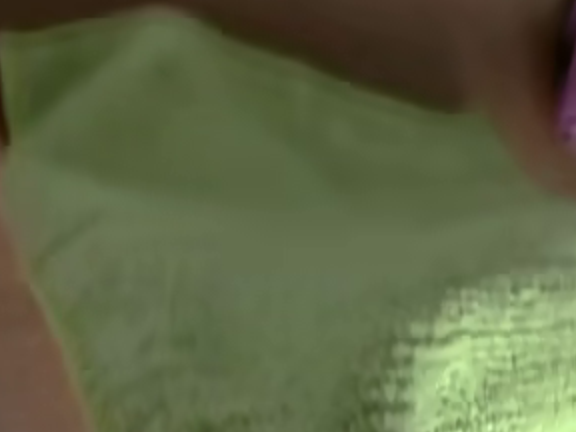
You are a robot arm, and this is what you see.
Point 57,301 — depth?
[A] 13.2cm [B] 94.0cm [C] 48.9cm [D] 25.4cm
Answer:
[D]
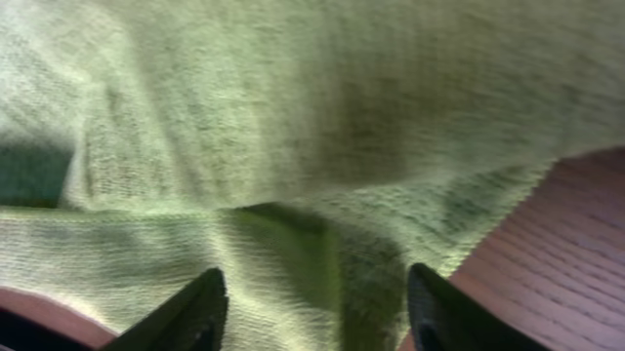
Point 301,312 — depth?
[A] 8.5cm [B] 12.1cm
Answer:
[B]
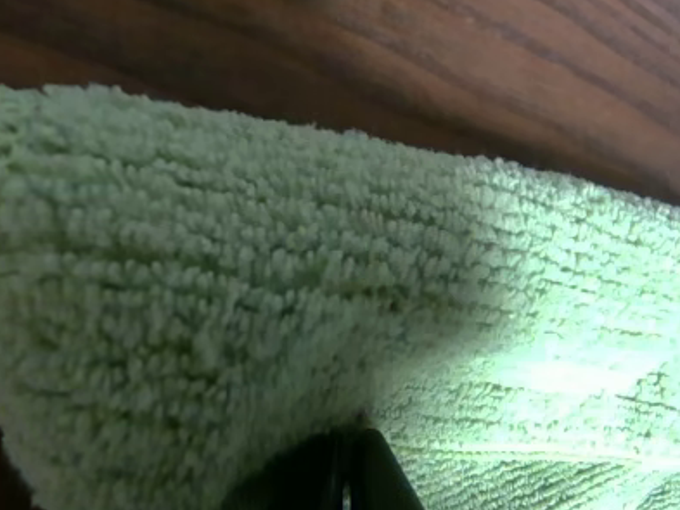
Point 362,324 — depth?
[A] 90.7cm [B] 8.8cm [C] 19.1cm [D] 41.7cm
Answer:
[B]
